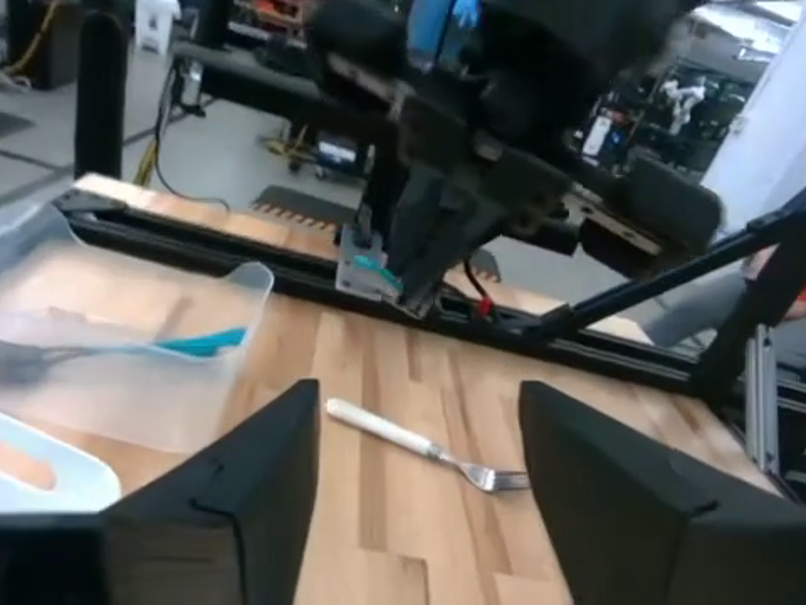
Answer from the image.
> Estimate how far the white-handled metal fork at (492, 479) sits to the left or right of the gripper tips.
3.0 inches right
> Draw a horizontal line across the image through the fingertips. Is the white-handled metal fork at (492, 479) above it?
no
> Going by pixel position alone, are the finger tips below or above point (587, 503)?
above
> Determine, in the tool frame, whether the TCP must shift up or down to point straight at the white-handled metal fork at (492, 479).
down
